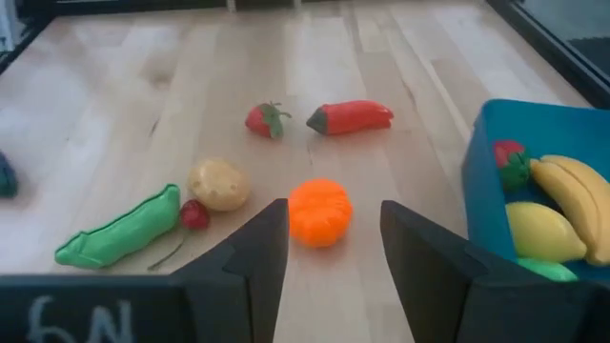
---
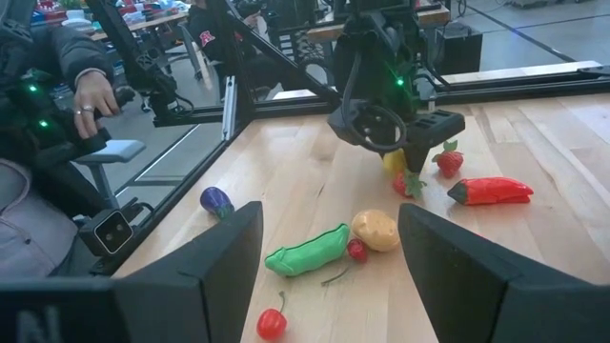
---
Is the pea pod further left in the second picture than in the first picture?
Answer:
no
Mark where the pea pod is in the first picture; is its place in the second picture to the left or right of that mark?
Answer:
right
